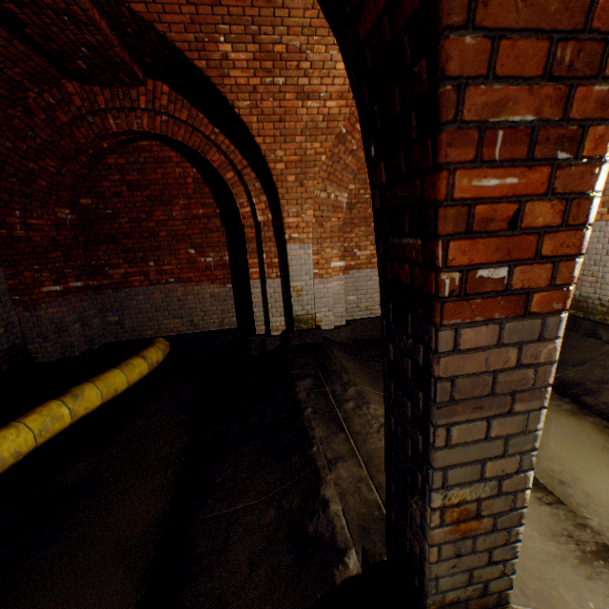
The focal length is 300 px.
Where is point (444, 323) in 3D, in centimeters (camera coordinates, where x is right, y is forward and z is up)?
(44, 95, -6)

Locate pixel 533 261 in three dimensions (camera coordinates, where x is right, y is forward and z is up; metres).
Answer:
(0.70, 0.93, 0.13)

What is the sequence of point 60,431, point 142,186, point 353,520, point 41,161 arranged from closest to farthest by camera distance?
point 353,520, point 60,431, point 41,161, point 142,186

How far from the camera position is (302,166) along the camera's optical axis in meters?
4.80

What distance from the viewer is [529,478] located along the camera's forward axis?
120cm

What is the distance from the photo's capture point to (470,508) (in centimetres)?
119

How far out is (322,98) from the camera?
416 cm

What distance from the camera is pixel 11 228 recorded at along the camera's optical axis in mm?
4730

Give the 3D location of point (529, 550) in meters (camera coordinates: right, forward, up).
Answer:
(1.65, 2.24, -1.81)

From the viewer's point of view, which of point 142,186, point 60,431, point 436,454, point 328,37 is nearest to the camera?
point 436,454

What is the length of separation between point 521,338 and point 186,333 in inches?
243

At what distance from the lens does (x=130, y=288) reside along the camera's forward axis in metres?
5.93

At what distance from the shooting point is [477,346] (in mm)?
992

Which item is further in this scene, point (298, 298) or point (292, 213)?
point (298, 298)

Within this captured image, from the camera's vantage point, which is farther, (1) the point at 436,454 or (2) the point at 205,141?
(2) the point at 205,141

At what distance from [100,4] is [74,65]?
123 centimetres

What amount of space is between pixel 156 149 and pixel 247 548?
6.00m

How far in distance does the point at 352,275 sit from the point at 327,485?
437 cm

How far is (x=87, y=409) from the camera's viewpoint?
13.5 ft

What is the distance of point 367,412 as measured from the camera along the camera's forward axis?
3.50 metres

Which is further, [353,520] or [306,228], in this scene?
[306,228]

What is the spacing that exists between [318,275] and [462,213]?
4.88 metres

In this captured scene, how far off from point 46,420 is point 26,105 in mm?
4373
